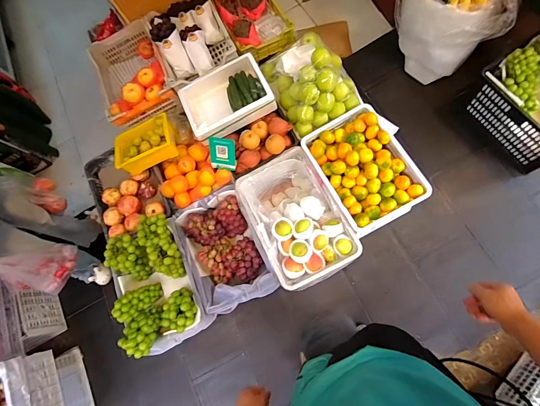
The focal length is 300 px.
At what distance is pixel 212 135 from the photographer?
141.9 cm

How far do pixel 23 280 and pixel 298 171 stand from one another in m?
1.30

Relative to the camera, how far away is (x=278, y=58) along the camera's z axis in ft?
4.94

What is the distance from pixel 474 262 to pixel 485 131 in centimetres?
64.8

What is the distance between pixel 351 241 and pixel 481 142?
0.92 meters

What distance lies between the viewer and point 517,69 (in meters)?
1.31

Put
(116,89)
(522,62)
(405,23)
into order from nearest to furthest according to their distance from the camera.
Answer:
1. (522,62)
2. (405,23)
3. (116,89)

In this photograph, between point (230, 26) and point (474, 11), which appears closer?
point (474, 11)

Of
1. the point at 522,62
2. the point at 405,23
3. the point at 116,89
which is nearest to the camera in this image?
the point at 522,62

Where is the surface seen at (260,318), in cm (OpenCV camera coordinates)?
(-4.6, 57.9, 153.7)

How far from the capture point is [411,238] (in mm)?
1485

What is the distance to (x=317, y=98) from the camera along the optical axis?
1.33 m

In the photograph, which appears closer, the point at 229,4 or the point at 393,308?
the point at 393,308

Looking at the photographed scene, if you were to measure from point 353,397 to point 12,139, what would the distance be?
239.1 centimetres

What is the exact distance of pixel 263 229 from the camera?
1.35 m

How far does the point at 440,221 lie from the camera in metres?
1.48

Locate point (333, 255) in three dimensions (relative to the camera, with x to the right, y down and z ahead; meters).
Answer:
(0.273, 0.226, 1.309)

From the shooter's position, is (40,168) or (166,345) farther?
(40,168)

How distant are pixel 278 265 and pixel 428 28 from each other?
4.336 ft

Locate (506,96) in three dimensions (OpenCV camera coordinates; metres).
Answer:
(1.008, -0.451, 1.299)

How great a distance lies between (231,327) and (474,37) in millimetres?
1838

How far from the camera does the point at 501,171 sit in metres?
1.53

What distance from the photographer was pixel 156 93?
1.54 meters
